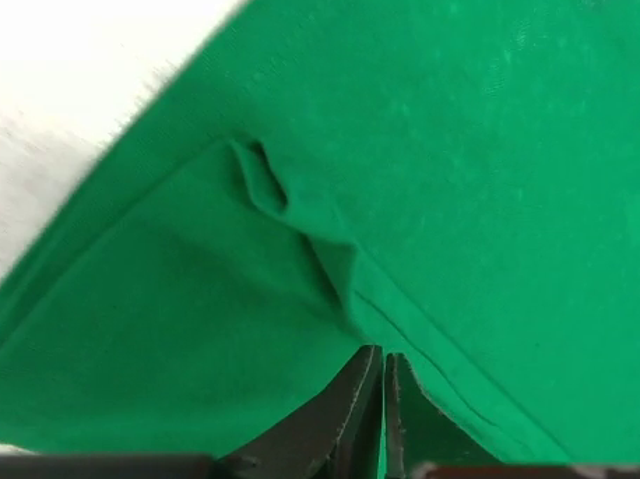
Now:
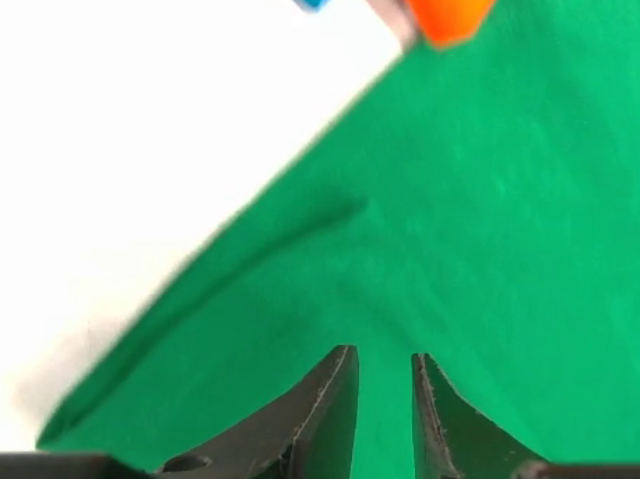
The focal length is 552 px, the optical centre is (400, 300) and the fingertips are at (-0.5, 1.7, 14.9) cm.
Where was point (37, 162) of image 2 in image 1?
out of view
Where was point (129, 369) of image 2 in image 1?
[30, 303]
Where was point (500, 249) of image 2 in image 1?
[505, 136]
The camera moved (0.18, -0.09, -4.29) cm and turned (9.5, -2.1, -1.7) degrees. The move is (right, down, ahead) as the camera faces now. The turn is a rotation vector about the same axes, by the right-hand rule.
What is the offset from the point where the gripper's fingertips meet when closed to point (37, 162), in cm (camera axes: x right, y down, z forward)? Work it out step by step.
Match in image 1: out of view, so can't triangulate
Depth ≈ 15.4 cm
Right of the camera ≈ -10.3 cm
Down from the camera ≈ -3.9 cm
From the fingertips = (right, down, depth) - fingertips = (-10.3, -3.9, 15.4) - (-0.5, 1.7, 14.9) = (-9.8, -5.6, 0.5) cm
Between the fingers? no
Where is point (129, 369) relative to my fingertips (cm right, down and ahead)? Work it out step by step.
Match in image 1: (30, 303)
Lens distortion: small
With the camera's turn undone = (30, 303) rotated by (-9.5, 2.1, 1.7) degrees = (53, 384)
Disparity in x = 53 - 129 = -76 px
Pixels from centre = 53 - 400 = -347 px
Depth = (focal length × move right - pixels from centre × move ahead) / disparity = (552 × 0.18 - (-347) × (-4.29)) / (-76) = (99.36 - 1488.63) / (-76) = -1389.27 / (-76) = 18.3 cm
Right of the camera = (x - centre x) × depth / focal length = (129 - 400) × 18.3 / 552 = -9.0 cm
Down from the camera = (y - centre y) × depth / focal length = (369 - 300) × 18.3 / 552 = 2.3 cm
From the fingertips = (right, down, depth) - fingertips = (-9.0, 2.3, 18.3) - (-0.5, 1.7, 14.9) = (-8.5, 0.6, 3.4) cm
Between the fingers? no
